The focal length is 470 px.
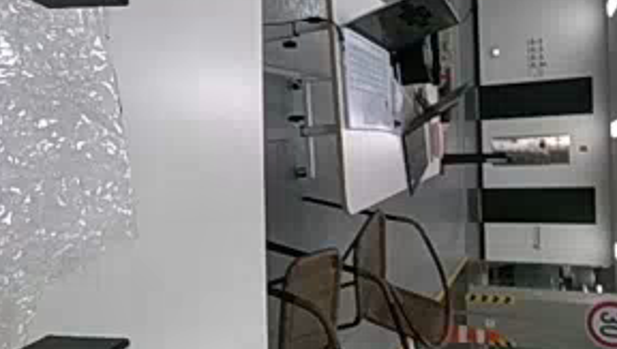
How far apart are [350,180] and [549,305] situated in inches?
224.61

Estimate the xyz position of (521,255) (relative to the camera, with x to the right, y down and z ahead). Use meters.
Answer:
(3.677, 1.408, 7.717)

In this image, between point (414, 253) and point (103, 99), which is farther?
point (414, 253)

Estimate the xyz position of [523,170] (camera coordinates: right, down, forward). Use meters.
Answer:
(3.625, -0.072, 7.520)

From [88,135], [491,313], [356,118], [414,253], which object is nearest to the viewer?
[88,135]

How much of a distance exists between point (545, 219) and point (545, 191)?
0.478m

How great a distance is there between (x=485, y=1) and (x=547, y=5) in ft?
3.143

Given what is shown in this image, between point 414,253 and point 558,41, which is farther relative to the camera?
point 558,41

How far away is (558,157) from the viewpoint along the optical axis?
7.266 m

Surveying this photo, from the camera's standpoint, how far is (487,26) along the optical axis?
736.9 cm

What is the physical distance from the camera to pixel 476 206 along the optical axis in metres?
7.876

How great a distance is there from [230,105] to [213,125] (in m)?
0.037

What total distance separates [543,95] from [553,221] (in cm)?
212.1

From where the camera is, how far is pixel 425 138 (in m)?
1.811

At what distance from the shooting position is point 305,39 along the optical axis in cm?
244.0

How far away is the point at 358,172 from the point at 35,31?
93.9 centimetres

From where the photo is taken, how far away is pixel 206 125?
0.476m

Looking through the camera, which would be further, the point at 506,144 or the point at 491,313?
the point at 506,144

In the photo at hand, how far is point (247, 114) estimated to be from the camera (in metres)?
0.540

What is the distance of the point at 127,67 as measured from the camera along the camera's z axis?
0.389 meters

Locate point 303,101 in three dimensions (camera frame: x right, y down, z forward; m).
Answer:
(-0.022, -0.364, 2.335)

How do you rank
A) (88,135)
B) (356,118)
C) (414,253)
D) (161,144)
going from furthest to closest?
1. (414,253)
2. (356,118)
3. (161,144)
4. (88,135)

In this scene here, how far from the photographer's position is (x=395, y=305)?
67.54 inches
